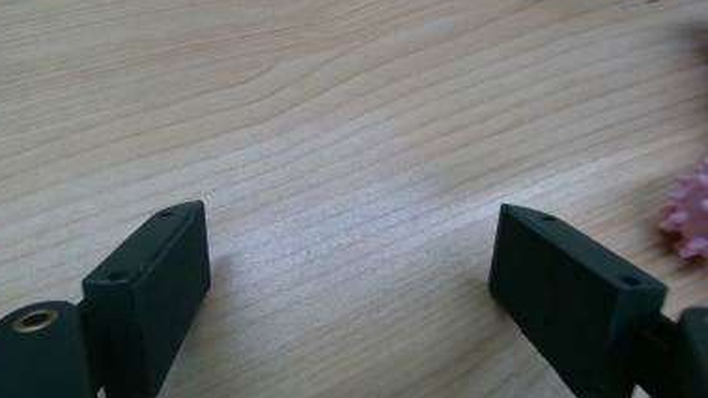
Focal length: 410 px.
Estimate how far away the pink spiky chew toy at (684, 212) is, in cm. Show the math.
Real size ~ 2.3 cm
Edge pixels: (684, 174), (684, 256)
Size in pixels = 256 - 174 = 82 px
Distance from the camera = focal length * real size / size in pixels = 410 * 2.3 / 82 = 11.5 cm
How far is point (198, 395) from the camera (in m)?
0.09
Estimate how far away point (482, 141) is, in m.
0.13
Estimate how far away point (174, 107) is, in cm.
13.4
